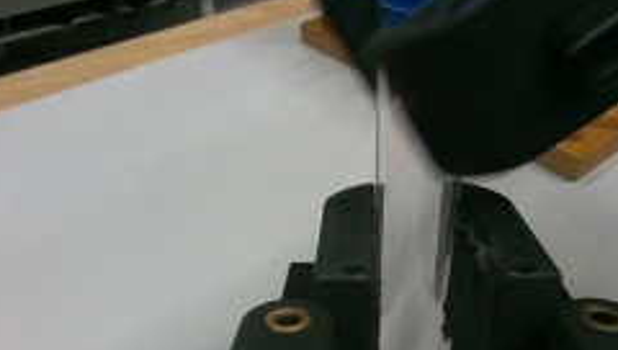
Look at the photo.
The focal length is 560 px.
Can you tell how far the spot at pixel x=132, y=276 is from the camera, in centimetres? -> Depth: 24.7 centimetres.
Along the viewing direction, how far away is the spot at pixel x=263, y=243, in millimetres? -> Estimated at 259 millimetres.
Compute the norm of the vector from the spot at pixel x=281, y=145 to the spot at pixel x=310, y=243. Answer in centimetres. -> 8.5 centimetres
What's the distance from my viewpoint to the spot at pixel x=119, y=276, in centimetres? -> It's 24.7 centimetres away.
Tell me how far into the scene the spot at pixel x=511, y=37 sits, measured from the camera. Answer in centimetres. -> Depth: 5.8 centimetres.
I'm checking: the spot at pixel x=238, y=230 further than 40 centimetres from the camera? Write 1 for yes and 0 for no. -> 0
